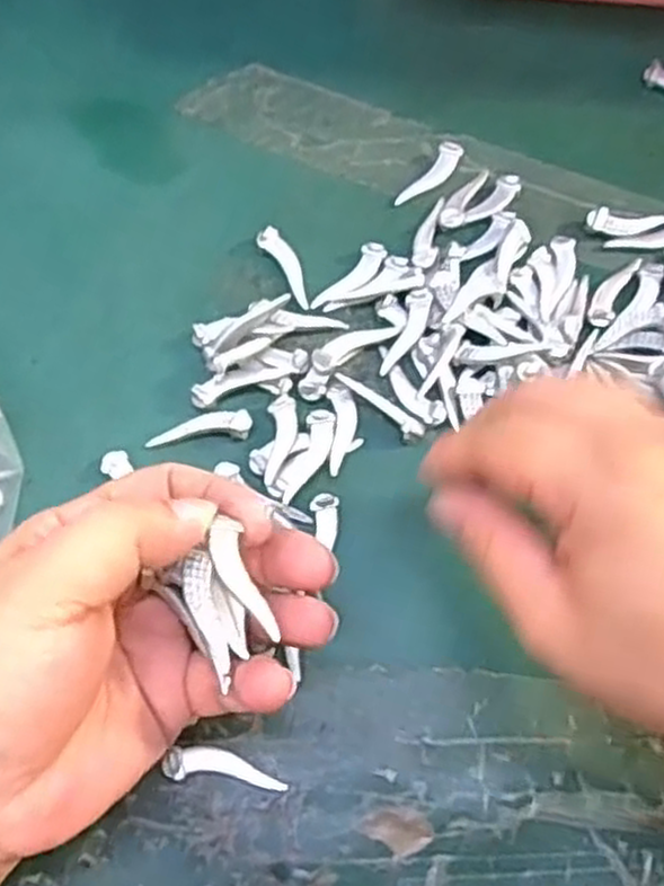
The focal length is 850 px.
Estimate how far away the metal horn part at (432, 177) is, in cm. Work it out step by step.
Opposite edges: (451, 141), (398, 206)
Actual size ~ 3.6 cm
Apparent size = sqrt((451 - 398)**2 + (206 - 141)**2) = 84 px
Depth = focal length * actual size / apparent size = 850 * 3.6 / 84 = 36.4 cm
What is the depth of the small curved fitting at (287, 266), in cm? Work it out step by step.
Opposite edges: (258, 233), (309, 306)
Actual size ~ 3.6 cm
Apparent size = sqrt((309 - 258)**2 + (306 - 233)**2) = 89 px
Depth = focal length * actual size / apparent size = 850 * 3.6 / 89 = 34.4 cm
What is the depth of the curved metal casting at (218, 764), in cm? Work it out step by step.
Opposite edges: (161, 771), (286, 784)
Actual size ~ 4.0 cm
Apparent size = sqrt((286 - 161)**2 + (784 - 771)**2) = 126 px
Depth = focal length * actual size / apparent size = 850 * 4.0 / 126 = 27.0 cm
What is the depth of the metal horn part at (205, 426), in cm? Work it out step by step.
Opposite edges: (150, 439), (251, 429)
Actual size ~ 3.8 cm
Apparent size = sqrt((251 - 150)**2 + (439 - 429)**2) = 101 px
Depth = focal length * actual size / apparent size = 850 * 3.8 / 101 = 32.0 cm
